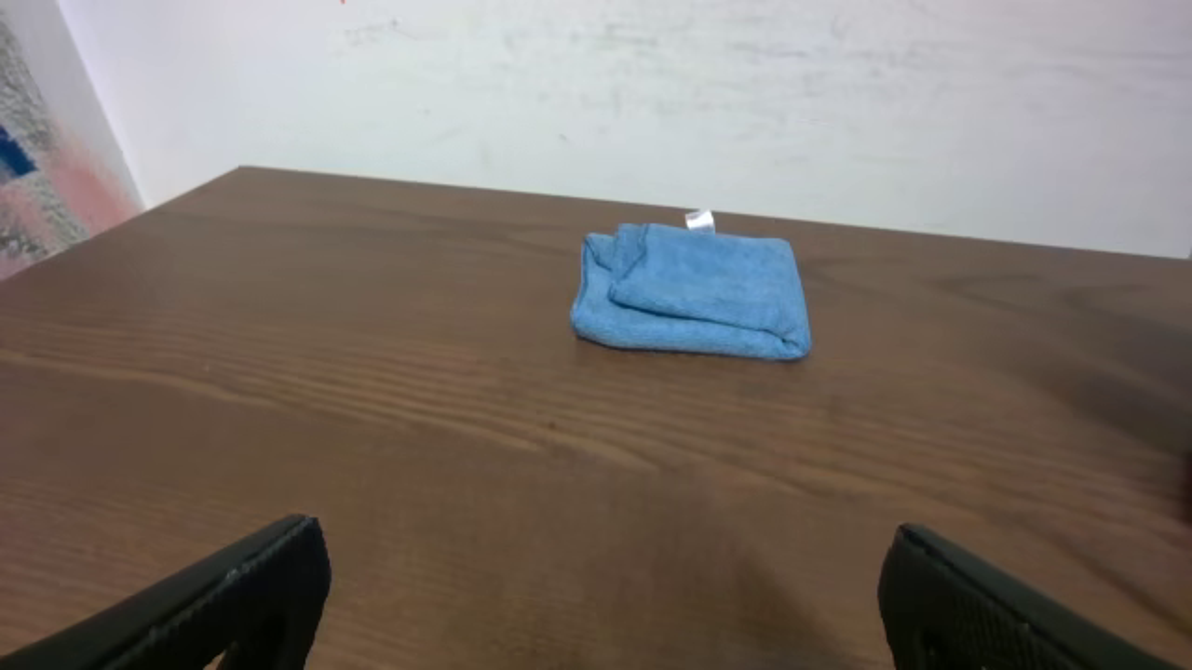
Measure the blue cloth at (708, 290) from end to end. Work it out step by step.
Physical size ≈ 15.5 cm
Edge pixels: (582, 281), (803, 298)
Size in the image = √((803 - 582)² + (298 - 281)²) = 222 px
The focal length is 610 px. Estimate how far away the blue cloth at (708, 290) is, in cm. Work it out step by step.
Distance from the camera = focal length × physical size / size in the image = 610 × 15.5 / 222 = 42.6 cm
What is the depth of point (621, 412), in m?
0.358
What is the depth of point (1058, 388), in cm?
38.0
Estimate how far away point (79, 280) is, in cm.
47.6
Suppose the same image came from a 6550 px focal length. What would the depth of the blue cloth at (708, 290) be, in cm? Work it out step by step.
Distance from the camera = focal length × physical size / size in the image = 6550 × 15.5 / 222 = 457.3 cm
